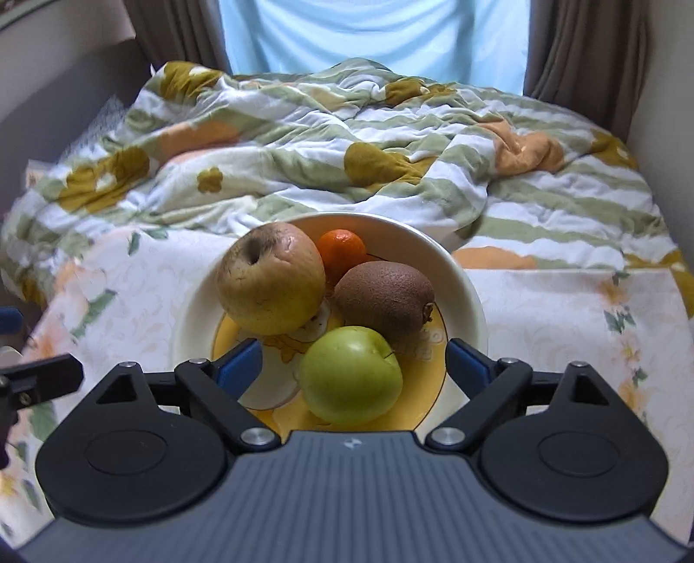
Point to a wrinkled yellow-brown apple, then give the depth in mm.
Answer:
(271,277), 174 mm

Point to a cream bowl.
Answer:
(460, 277)

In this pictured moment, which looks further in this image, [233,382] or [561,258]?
[561,258]

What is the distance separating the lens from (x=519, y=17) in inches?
32.89

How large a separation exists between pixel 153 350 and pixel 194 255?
100mm

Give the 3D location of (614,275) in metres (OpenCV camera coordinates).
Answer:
(0.238, 0.008, 0.220)

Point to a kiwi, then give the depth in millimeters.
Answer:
(384,299), 183 millimeters

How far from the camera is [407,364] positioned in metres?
0.193

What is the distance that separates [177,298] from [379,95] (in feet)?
2.764

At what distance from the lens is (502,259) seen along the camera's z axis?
42.5 cm

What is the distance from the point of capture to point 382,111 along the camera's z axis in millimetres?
838

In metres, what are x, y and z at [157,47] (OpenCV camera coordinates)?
(-0.895, -1.013, 1.038)

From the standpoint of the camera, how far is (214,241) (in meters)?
0.304

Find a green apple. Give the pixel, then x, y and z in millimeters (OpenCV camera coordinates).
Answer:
(349, 375), at (0, 47, 135)

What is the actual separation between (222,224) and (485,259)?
18.46 inches

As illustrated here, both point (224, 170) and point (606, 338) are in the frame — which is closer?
point (606, 338)

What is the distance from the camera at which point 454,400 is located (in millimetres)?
154

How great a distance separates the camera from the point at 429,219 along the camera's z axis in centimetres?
45.3

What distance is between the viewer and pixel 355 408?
135 mm

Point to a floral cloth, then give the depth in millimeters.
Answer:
(564,312), 211 millimeters

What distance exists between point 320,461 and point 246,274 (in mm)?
141

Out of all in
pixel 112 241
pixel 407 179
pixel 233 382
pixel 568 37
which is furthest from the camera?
pixel 568 37
